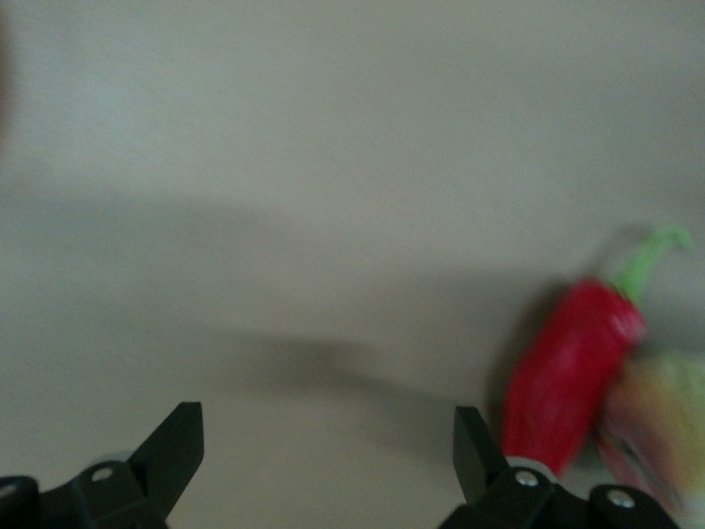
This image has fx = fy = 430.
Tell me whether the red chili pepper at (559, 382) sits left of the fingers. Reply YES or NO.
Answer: NO
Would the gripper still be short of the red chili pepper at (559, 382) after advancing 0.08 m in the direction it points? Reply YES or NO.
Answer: NO
